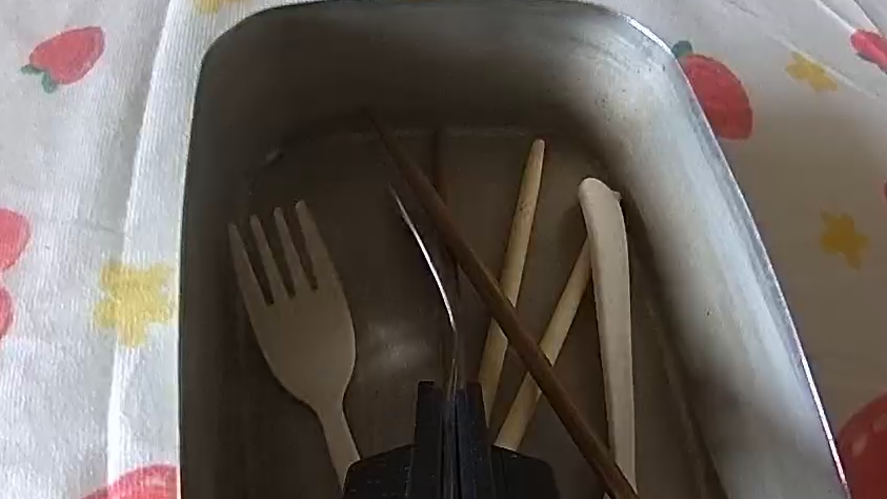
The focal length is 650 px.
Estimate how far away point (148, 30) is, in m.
0.221
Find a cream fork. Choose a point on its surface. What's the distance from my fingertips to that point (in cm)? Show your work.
Where the fingertips would meet: pixel (449, 410), depth ~ 13.1 cm
Cream fork: pixel (295, 311), depth ~ 15.9 cm
Forward = object depth - fingertip depth = 15.9 - 13.1 = 2.8 cm
Right of the fingertips ~ -3.9 cm
Down from the fingertips ~ -1.7 cm
Straight-line distance = sqrt(forward**2 + right**2 + down**2) = sqrt(2.8**2 + (-3.9)**2 + (-1.7)**2) = 5.1 cm
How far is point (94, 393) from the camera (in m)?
0.148
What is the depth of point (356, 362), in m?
0.160
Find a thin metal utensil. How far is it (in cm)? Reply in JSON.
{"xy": [438, 273], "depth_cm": 17.4}
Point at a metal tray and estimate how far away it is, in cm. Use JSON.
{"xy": [752, 253], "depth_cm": 13.2}
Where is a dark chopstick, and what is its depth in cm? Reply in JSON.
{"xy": [505, 311], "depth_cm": 16.0}
